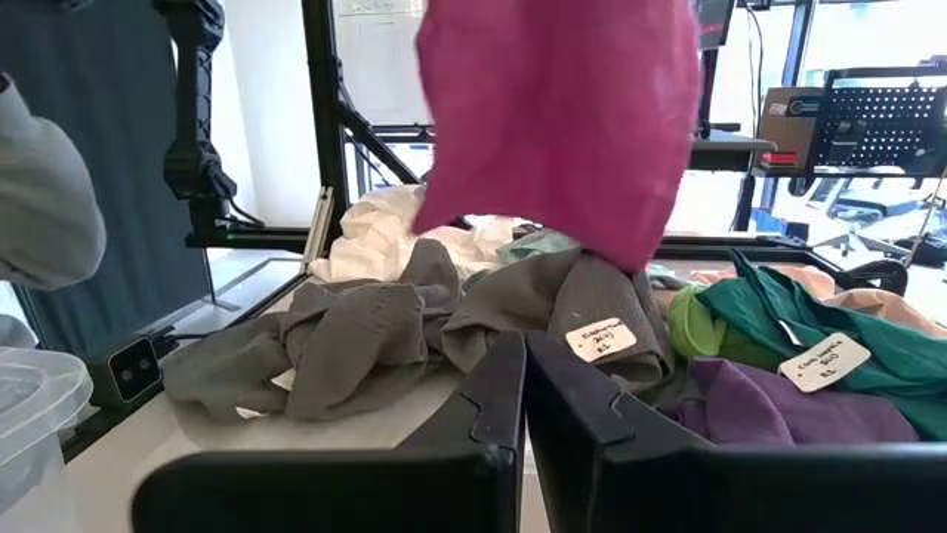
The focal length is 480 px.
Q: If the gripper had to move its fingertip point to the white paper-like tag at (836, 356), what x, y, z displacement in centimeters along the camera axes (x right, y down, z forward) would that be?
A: (24.2, 4.3, 22.9)
